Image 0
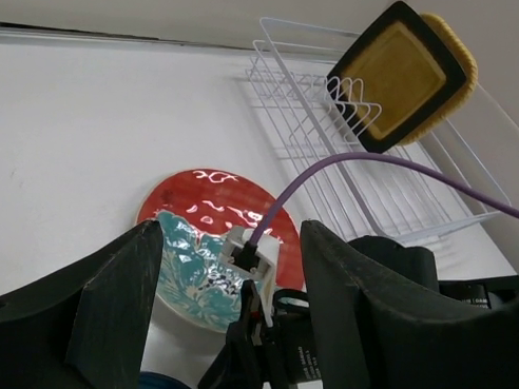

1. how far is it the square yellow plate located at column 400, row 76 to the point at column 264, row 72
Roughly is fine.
241 millimeters.
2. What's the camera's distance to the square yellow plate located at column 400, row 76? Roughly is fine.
678 millimeters.
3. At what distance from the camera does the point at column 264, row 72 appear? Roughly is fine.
763 millimeters.
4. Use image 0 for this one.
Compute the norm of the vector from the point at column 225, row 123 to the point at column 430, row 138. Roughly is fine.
493 millimeters.
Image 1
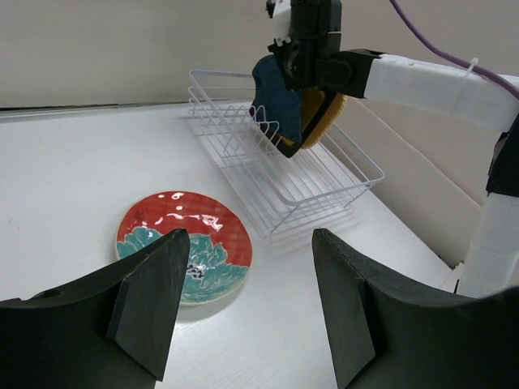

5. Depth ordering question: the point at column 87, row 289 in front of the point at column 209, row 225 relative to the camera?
Yes.
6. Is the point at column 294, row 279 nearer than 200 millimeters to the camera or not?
No.
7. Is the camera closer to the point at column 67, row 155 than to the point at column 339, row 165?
Yes.
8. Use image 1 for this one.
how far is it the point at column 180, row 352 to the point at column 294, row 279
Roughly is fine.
233 millimeters.
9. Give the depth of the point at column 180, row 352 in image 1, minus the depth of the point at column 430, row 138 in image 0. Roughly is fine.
-478 millimeters.
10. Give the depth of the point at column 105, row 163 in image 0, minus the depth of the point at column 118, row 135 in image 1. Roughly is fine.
-136 millimeters.
